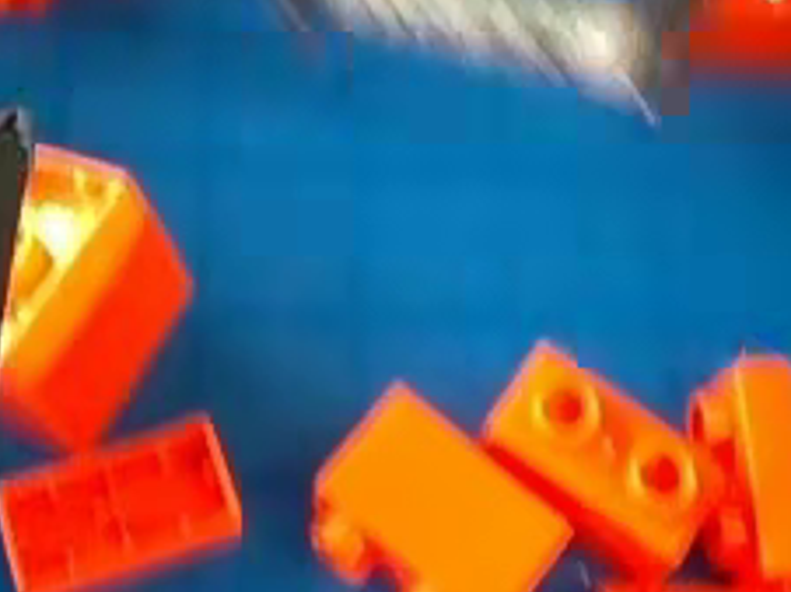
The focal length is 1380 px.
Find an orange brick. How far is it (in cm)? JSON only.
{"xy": [628, 481], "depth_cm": 17.6}
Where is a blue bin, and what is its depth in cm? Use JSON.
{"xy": [379, 211], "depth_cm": 21.3}
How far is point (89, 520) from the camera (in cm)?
17.5
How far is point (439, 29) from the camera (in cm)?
18.6
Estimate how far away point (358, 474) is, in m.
0.178
